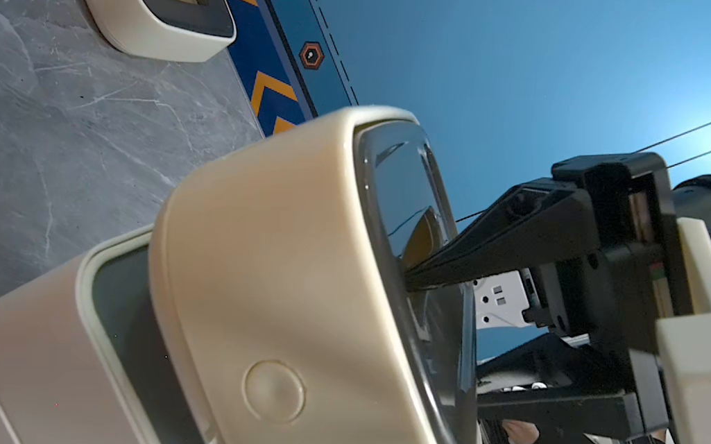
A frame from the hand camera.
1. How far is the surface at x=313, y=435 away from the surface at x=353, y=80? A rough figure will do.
0.73 m.
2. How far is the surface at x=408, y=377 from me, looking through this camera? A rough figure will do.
0.11 m.
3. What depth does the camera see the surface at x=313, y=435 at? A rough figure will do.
0.12 m.
